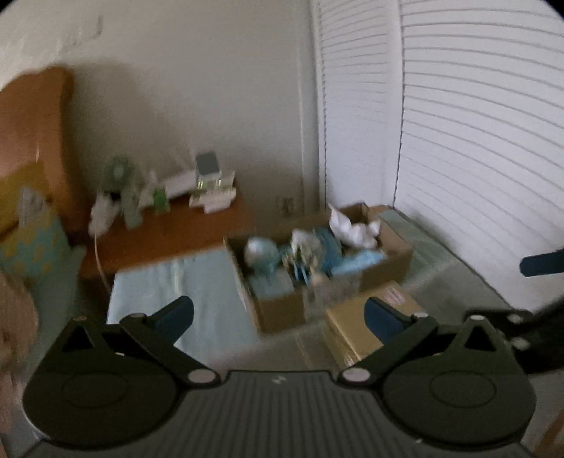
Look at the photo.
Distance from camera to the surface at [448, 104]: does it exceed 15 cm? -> Yes
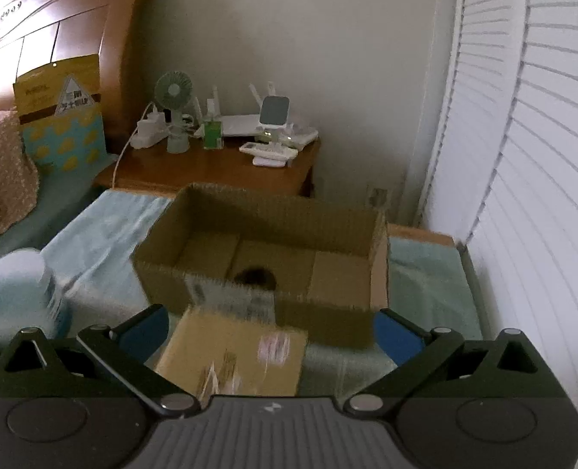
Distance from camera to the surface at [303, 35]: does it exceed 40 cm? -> Yes
